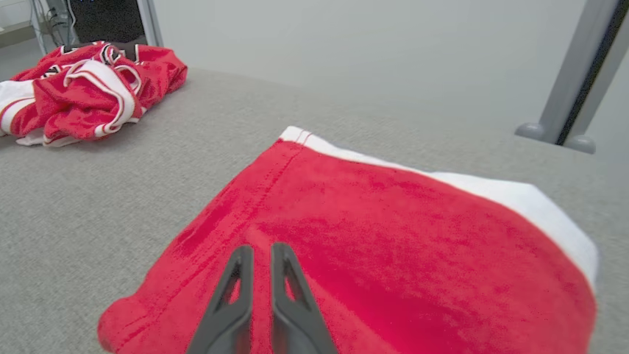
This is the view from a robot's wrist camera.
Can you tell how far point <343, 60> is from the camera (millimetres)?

Around 782mm.

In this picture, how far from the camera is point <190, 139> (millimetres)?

Around 325mm.

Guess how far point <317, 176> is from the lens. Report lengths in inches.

Around 6.8in.

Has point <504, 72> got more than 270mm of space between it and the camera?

Yes.

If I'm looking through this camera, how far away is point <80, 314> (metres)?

Around 0.172m.

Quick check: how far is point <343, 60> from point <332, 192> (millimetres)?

Around 664mm.

